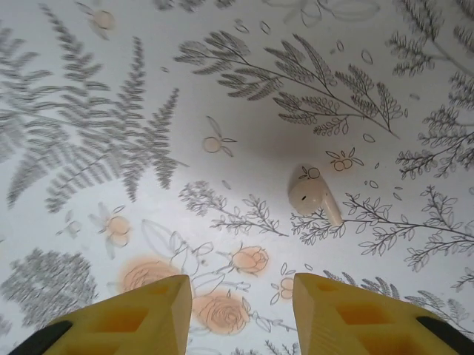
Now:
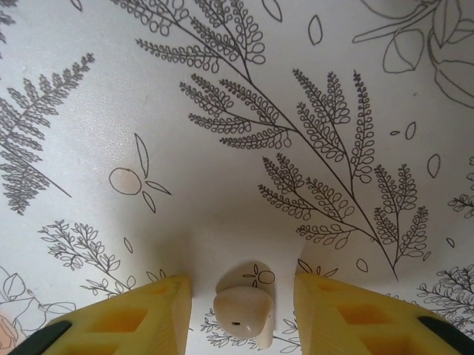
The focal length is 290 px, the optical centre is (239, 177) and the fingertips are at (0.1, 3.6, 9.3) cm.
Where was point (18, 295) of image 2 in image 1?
[179, 248]
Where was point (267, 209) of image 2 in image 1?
[290, 127]
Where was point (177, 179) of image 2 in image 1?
[236, 131]
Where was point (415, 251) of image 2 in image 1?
[396, 113]
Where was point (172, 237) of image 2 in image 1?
[248, 169]
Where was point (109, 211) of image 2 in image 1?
[209, 167]
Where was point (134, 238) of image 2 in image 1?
[228, 178]
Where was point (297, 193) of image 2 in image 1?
[301, 109]
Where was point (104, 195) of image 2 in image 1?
[204, 158]
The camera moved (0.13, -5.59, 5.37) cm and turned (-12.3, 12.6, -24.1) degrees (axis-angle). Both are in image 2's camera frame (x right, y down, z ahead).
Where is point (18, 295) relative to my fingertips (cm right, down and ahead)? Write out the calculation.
In image 1: (179, 248)
Lens distortion: small
Corrected for the turn = (179, 248) rotated by (12.3, -12.6, 24.1) degrees = (99, 143)
Shift in y = 143 - 295 = -152 px
Pixels from centre = 143 - 177 = -34 px
Depth = (focal length × move down - pixels from centre × move ahead) / shift = (290 × (-5.59) - (-34) × 5.37) / (-152) = (-1621.1 - (-182.58)) / (-152) = -1438.52 / (-152) = 9.5 cm
Right of the camera = (x - centre x) × depth / focal length = (18 - 239) × 9.5 / 290 = -7.2 cm
Down from the camera = (y - centre y) × depth / focal length = (295 - 177) × 9.5 / 290 = 3.9 cm
From the fingertips = (right, down, depth) - fingertips = (-7.2, 3.9, 9.5) - (0.1, 3.6, 9.3) = (-7.3, 0.3, 0.2) cm
Between the fingers? no
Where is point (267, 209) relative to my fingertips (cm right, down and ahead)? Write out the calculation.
In image 1: (290, 127)
Lens distortion: small
Corrected for the turn = (290, 127) rotated by (12.3, -12.6, 24.1) degrees = (258, 76)
Shift in y = 76 - 209 = -133 px
Pixels from centre = 76 - 177 = -101 px
Depth = (focal length × move down - pixels from centre × move ahead) / shift = (290 × (-5.59) - (-101) × 5.37) / (-133) = (-1621.1 - (-542.37)) / (-133) = -1078.73 / (-133) = 8.1 cm
Right of the camera = (x - centre x) × depth / focal length = (267 - 239) × 8.1 / 290 = 0.8 cm
Down from the camera = (y - centre y) × depth / focal length = (209 - 177) × 8.1 / 290 = 0.9 cm
From the fingertips = (right, down, depth) - fingertips = (0.8, 0.9, 8.1) - (0.1, 3.6, 9.3) = (0.7, -2.7, -1.2) cm
Between the fingers? no
